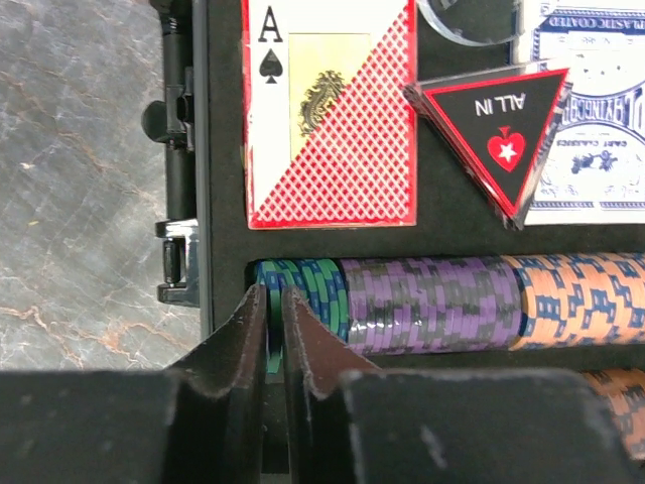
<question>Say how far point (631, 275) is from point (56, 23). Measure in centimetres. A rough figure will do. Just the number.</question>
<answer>29</answer>
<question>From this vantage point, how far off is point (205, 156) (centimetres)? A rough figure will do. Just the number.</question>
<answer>17</answer>
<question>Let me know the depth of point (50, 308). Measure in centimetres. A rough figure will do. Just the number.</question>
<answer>23</answer>
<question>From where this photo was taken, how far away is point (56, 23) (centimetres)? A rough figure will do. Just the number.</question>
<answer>22</answer>
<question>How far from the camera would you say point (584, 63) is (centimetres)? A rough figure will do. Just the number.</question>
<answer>18</answer>
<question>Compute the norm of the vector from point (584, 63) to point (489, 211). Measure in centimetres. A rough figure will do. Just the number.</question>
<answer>7</answer>
